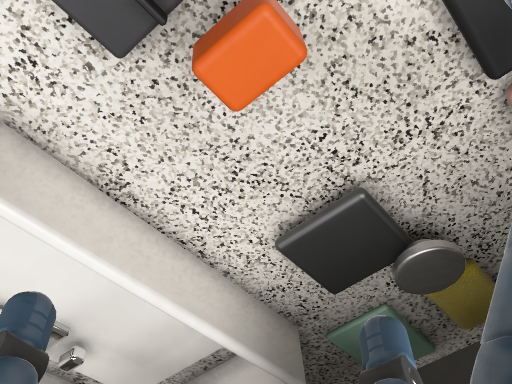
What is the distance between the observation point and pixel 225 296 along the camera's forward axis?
60.8 cm

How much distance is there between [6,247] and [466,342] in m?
0.689

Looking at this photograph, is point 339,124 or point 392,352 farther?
point 339,124

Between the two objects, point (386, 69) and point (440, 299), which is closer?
point (386, 69)

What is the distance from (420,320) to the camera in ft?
2.405

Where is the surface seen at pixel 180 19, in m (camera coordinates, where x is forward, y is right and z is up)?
(0.423, -0.066, 0.151)

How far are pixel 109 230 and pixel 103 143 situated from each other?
90mm

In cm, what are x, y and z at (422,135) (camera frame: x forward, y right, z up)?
(51.7, 17.8, 6.0)

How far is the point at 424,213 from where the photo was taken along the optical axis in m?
0.591

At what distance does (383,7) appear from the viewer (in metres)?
0.428

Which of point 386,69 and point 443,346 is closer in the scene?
point 386,69

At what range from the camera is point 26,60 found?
17.21 inches

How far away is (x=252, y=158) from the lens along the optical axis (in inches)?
20.56

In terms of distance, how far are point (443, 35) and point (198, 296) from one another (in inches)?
14.84

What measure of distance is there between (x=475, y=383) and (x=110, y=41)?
0.401 metres

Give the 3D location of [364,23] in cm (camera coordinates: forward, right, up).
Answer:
(43.6, 9.8, 15.2)

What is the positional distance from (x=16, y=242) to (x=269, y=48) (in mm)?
396

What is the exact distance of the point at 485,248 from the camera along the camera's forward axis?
639 millimetres

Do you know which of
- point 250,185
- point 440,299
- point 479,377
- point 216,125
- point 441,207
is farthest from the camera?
point 440,299

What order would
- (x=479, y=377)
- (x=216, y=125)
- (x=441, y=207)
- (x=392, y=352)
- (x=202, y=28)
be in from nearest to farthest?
(x=479, y=377) < (x=392, y=352) < (x=202, y=28) < (x=216, y=125) < (x=441, y=207)

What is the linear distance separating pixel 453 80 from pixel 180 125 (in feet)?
0.902

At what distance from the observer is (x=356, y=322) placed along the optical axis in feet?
2.326

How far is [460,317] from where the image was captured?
686 mm
